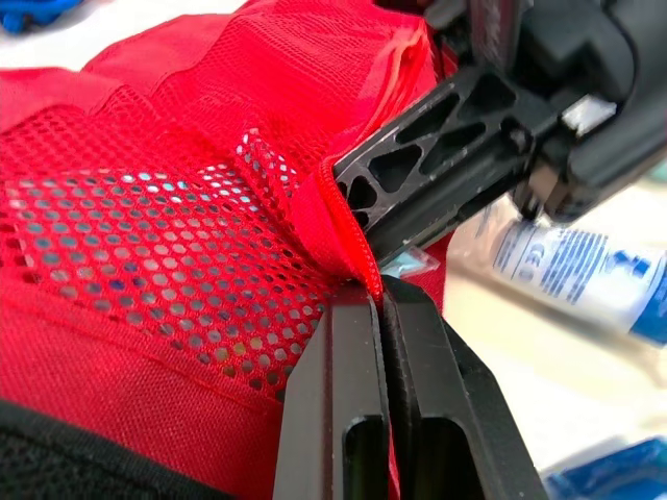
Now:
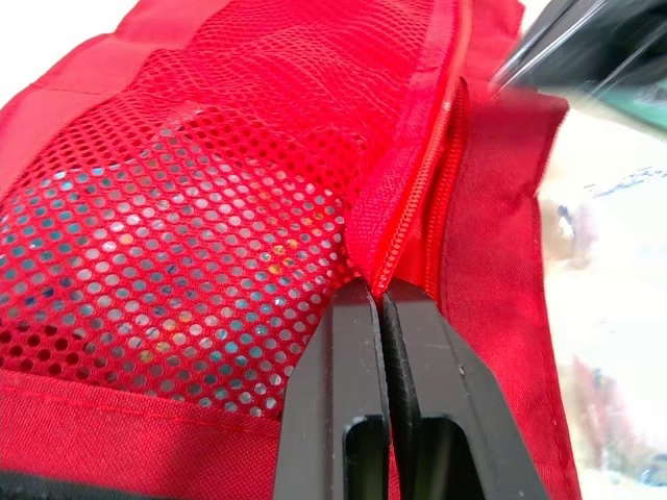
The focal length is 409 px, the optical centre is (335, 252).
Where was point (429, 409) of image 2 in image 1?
on the gripper
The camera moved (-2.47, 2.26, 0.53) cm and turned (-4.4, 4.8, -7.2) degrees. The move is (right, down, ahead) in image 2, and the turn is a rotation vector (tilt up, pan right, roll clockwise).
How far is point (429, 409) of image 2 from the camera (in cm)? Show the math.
Match in image 1: it moves with the camera, so can't triangulate
Depth ≈ 5.8 cm
